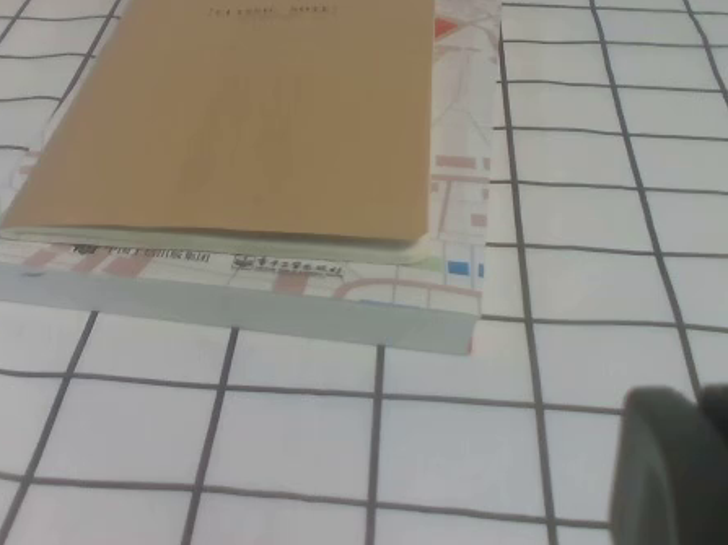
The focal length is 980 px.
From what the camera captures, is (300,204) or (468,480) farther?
(300,204)

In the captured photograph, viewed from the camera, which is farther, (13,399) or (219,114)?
(219,114)

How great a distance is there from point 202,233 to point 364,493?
10.4 cm

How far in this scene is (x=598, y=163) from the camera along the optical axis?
0.403 meters

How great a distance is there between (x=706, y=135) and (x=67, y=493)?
11.64 inches

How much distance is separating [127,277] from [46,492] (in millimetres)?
76

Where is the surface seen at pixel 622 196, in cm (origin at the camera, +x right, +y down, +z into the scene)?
(9.9, -3.0, 38.6)

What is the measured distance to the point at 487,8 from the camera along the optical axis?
470 millimetres

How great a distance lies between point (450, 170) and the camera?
36.9 cm

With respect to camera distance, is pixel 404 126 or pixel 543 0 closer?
pixel 404 126

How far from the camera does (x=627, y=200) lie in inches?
15.12

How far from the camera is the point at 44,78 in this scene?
1.440ft

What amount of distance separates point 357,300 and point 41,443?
104 mm

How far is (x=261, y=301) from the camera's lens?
12.36 inches

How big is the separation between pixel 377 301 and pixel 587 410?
2.80 inches

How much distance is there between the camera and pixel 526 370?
312 millimetres

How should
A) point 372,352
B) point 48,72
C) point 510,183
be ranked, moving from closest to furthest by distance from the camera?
1. point 372,352
2. point 510,183
3. point 48,72

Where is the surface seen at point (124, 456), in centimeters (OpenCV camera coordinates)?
(-6.8, 5.3, 27.9)

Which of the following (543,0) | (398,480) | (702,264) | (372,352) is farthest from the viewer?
(543,0)

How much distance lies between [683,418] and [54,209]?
0.877 feet

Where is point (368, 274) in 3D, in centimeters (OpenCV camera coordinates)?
(0.2, 0.1, 31.9)

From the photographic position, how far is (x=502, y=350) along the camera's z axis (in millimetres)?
318

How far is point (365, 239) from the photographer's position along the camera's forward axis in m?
0.322
